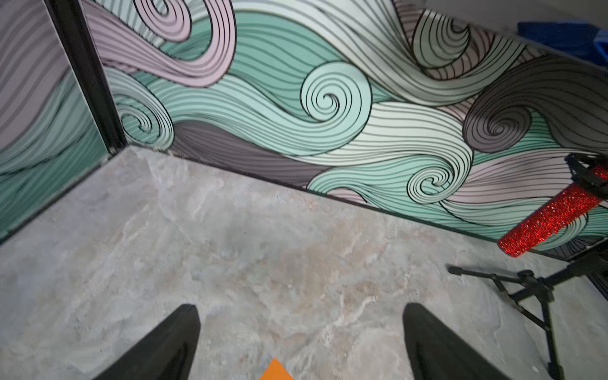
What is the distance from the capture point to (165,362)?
7.4 cm

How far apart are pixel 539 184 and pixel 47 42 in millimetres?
934

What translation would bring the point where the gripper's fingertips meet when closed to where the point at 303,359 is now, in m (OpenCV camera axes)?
(0.005, 0.151, 0.181)

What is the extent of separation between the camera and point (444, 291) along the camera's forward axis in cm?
39.7

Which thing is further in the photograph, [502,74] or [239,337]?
[502,74]

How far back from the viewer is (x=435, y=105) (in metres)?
0.398

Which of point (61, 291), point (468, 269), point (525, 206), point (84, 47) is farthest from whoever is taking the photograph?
point (525, 206)

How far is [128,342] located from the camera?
0.254 metres

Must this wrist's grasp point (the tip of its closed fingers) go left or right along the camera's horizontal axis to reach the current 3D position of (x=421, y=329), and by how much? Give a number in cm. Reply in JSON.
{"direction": "right", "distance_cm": 4.6}

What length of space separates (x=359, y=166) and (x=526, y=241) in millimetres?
327

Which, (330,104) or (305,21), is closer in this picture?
(305,21)

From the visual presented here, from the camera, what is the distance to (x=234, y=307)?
30.2 centimetres

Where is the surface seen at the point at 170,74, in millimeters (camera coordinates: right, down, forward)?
(-246, -211, 402)

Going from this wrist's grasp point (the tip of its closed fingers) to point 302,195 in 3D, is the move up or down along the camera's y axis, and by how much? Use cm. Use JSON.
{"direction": "up", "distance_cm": 4.6}

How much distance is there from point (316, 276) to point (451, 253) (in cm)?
32.6

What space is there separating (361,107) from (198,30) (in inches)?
12.11

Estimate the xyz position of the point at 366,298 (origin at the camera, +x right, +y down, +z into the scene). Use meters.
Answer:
(0.110, 0.163, 0.354)

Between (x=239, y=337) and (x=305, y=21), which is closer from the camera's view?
(x=239, y=337)

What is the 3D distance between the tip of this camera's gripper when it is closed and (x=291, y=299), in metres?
0.250

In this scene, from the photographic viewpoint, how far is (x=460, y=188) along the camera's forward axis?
0.498m

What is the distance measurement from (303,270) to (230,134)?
0.306 m

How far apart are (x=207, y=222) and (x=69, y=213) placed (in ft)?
0.709

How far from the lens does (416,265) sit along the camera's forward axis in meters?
0.426

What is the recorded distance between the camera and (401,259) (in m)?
0.426

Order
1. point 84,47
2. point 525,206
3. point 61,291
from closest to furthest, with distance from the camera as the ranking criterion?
point 61,291 < point 84,47 < point 525,206

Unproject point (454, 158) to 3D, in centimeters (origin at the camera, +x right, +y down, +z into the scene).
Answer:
(33.1, -7.2, 45.7)

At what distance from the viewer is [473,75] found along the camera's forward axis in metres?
0.363
